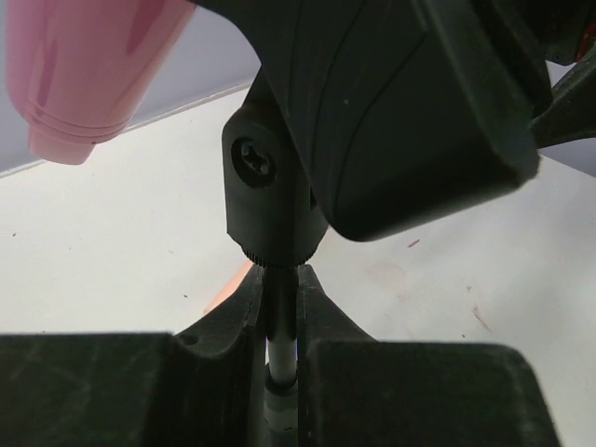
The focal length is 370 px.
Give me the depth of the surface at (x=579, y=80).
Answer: 14 centimeters from the camera.
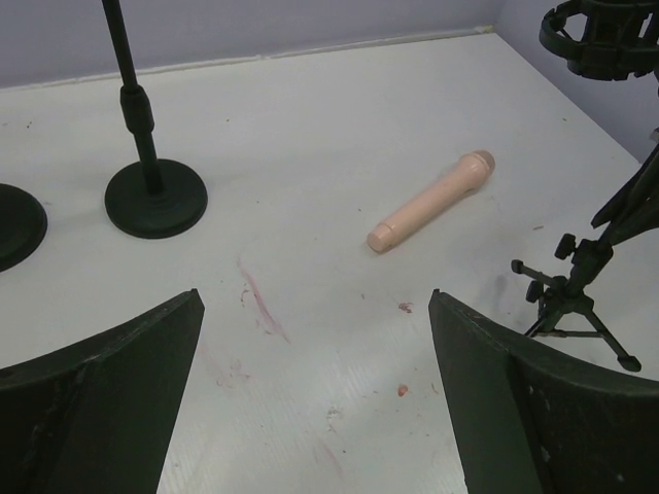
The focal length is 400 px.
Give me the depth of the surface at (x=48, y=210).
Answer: 44 centimeters from the camera.
